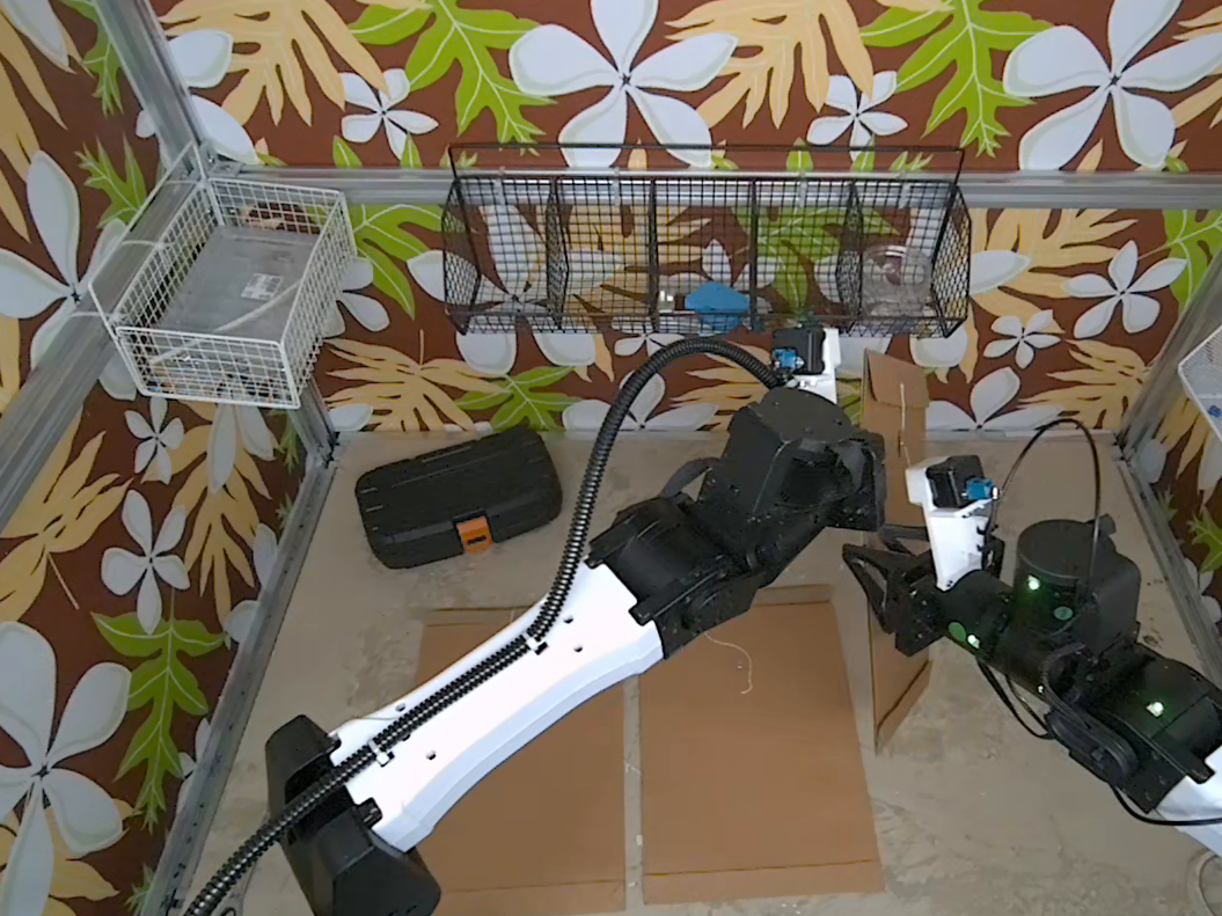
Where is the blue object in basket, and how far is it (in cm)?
(719, 308), 95.3 cm
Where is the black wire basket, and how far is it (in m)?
(674, 243), 0.989 m
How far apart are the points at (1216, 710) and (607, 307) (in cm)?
83.2
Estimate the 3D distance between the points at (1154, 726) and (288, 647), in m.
0.923
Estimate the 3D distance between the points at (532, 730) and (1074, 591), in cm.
32.8
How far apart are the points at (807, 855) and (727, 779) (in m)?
0.111
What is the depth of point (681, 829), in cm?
88.1
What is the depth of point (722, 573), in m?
0.485
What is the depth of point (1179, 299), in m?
1.093
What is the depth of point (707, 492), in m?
0.525
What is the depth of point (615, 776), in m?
0.923
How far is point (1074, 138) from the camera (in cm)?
92.2
